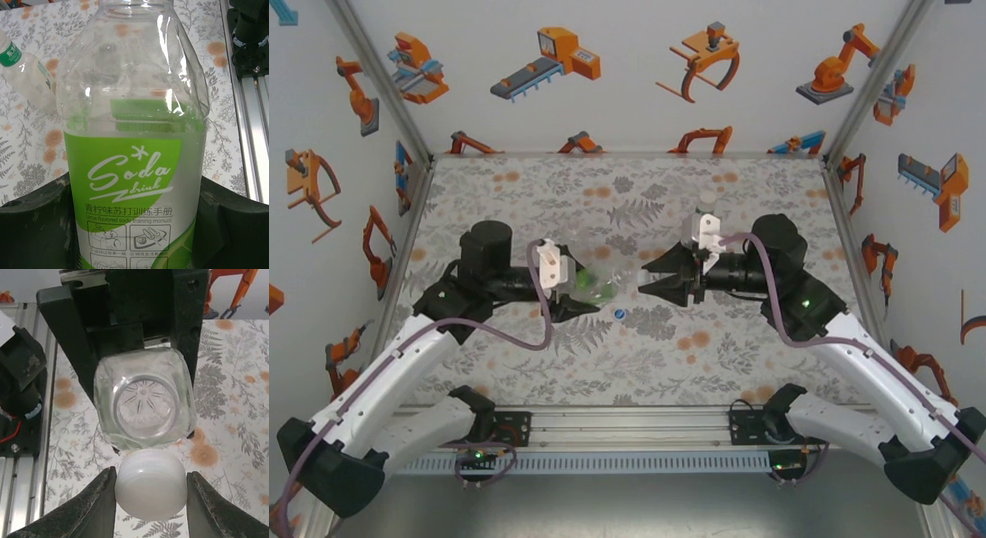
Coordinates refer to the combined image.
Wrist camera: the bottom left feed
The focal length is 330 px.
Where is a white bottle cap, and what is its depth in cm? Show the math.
Location: (149, 482)
Edge pixels: (151, 449), (151, 520)
Apparent size = 520 - 449 = 71 px
Physical size ~ 3.1 cm
Distance from the camera = focal length * physical size / apparent size = 330 * 3.1 / 71 = 14.4 cm
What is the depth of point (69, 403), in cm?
59.2
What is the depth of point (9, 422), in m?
0.543
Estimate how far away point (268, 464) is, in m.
0.548
